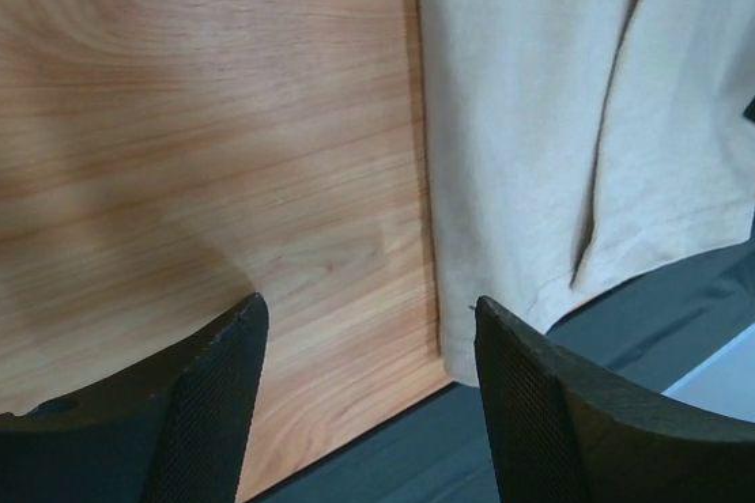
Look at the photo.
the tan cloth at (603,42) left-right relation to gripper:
right
